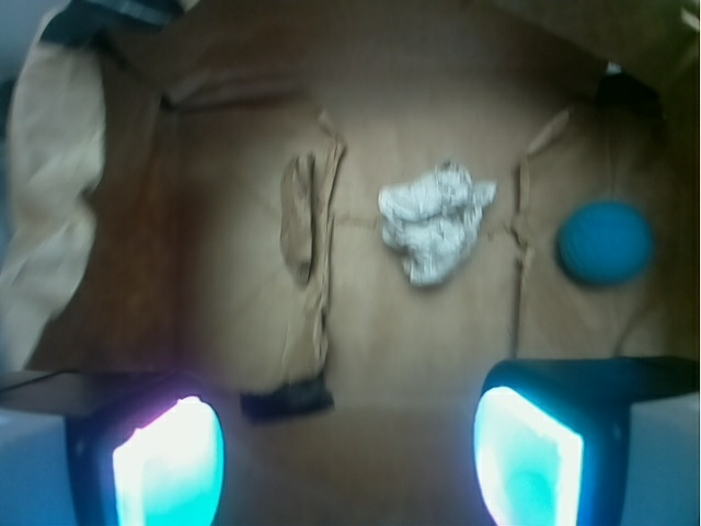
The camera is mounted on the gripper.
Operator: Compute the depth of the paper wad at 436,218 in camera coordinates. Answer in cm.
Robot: Around 15.3 centimeters
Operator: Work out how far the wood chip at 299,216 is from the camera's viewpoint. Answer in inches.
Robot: Around 6.8 inches
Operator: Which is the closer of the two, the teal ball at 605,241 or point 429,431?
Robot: The teal ball at 605,241
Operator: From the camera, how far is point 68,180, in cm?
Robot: Around 9.6 centimeters
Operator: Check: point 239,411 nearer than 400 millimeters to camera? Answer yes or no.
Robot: Yes
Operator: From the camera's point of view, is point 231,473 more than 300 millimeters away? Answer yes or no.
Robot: No
